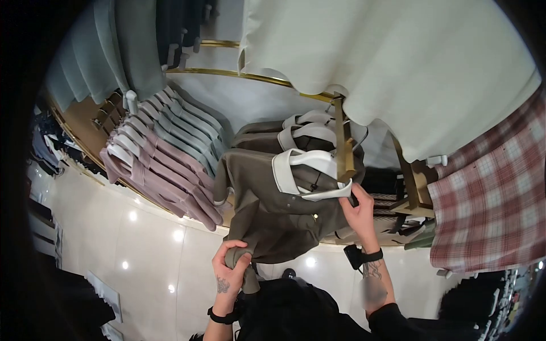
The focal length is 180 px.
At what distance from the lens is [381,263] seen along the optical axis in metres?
0.35

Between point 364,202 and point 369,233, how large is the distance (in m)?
0.08

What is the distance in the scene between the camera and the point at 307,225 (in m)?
0.57

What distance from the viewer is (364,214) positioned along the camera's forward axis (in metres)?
0.36

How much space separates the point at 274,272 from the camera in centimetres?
130.1

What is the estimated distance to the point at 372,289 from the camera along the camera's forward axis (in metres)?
0.33

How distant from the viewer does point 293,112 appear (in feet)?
1.85

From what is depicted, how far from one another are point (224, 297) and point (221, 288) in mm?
19

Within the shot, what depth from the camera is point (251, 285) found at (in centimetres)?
28.7

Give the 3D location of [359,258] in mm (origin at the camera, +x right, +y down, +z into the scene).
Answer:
(174, 212, 394)

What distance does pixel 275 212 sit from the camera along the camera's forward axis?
597mm

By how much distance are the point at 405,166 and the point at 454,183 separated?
0.519 feet

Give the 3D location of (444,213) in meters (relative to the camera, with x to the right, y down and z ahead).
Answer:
(0.359, 0.087, 0.287)

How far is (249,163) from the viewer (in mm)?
397

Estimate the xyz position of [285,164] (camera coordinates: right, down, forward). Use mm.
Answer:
(-15, -25, 360)
